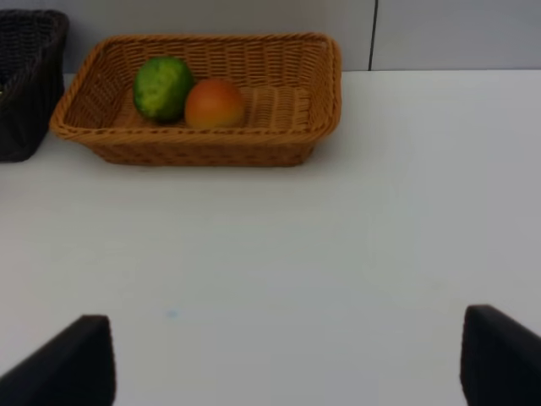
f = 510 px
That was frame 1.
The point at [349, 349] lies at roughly 384 mm from the camera.
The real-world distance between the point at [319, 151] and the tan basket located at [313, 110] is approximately 46 mm.
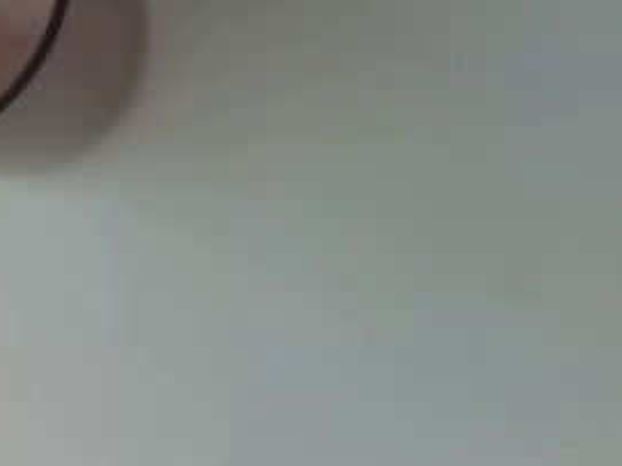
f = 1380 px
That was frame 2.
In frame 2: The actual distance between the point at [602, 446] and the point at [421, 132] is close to 79 mm.
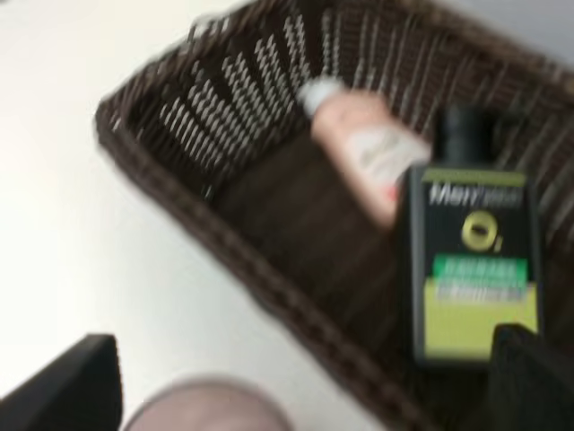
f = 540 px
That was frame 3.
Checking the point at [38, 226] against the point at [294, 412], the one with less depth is the point at [294, 412].
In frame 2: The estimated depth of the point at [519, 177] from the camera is 311 mm.
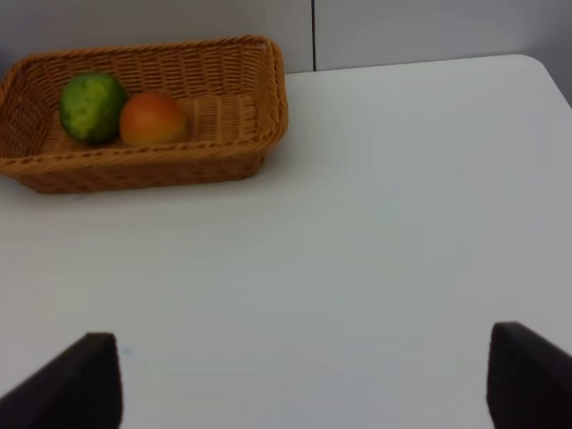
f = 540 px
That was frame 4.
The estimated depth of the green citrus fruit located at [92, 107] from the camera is 505 mm.
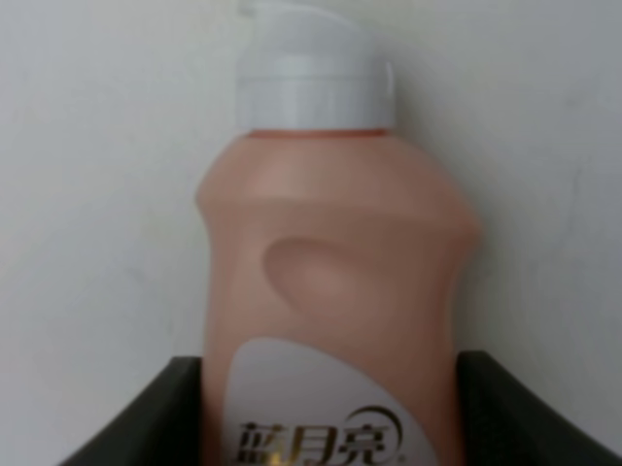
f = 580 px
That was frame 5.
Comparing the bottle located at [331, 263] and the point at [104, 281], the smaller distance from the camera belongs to the bottle located at [331, 263].
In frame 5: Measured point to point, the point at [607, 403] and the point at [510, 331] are 29 mm apart.
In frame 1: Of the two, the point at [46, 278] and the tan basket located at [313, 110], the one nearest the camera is the point at [46, 278].
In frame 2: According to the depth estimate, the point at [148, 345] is 315 mm from the camera.
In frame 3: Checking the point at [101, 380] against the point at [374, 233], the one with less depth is the point at [101, 380].
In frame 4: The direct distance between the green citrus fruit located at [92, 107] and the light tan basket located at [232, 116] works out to 140 mm.
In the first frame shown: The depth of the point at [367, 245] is 449 mm.
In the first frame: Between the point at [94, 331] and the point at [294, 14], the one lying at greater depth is the point at [294, 14].
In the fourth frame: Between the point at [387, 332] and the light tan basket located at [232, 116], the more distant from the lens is the light tan basket located at [232, 116].
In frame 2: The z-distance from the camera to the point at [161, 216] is 315 mm.
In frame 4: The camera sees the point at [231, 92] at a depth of 594 mm.
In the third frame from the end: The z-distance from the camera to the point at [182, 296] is 323 mm.
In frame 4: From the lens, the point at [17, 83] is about 534 mm away.
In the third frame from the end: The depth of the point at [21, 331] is 322 mm.
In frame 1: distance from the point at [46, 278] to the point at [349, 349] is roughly 275 mm
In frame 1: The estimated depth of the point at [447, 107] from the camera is 567 mm.
